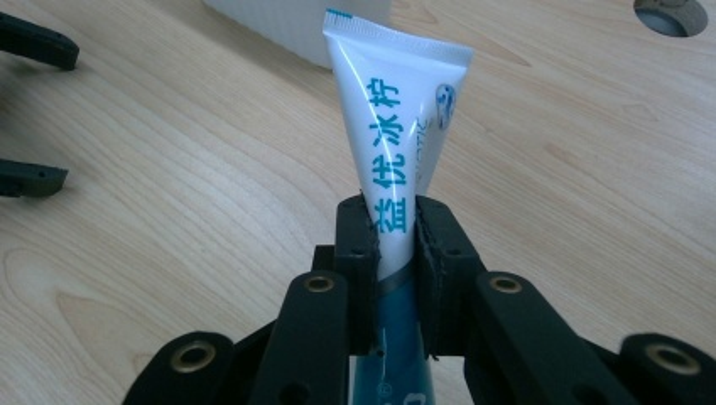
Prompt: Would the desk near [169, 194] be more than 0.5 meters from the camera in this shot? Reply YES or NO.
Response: NO.

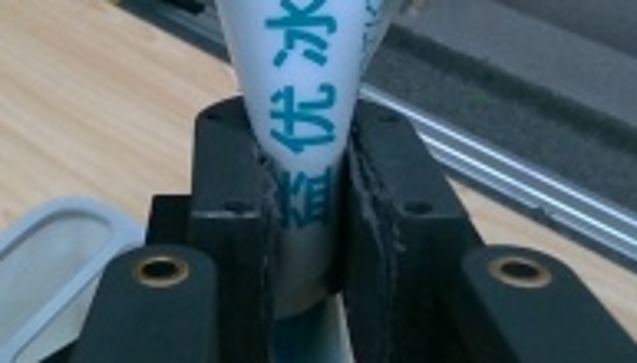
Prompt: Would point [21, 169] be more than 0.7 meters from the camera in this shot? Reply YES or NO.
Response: NO.

